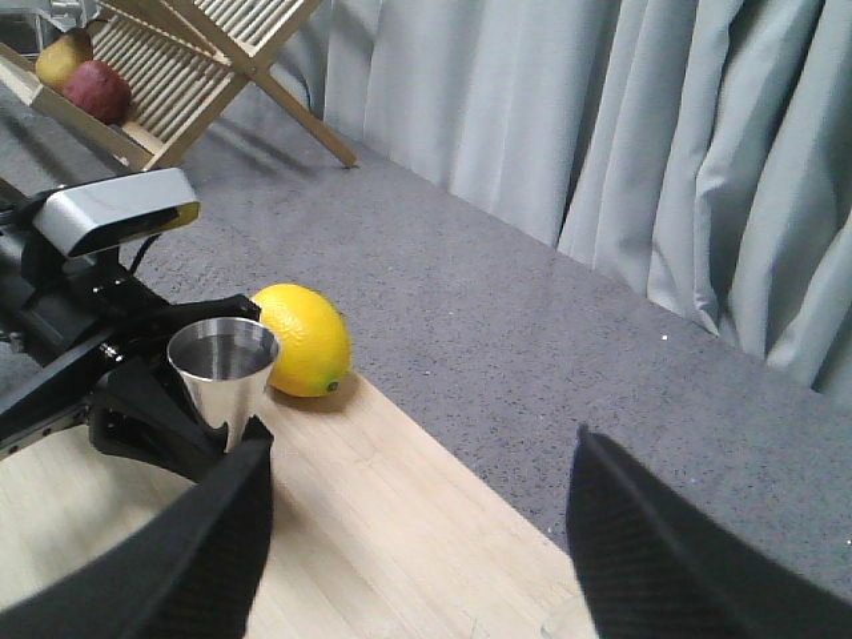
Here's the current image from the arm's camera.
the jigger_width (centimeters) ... 4.3
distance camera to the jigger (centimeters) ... 29.8
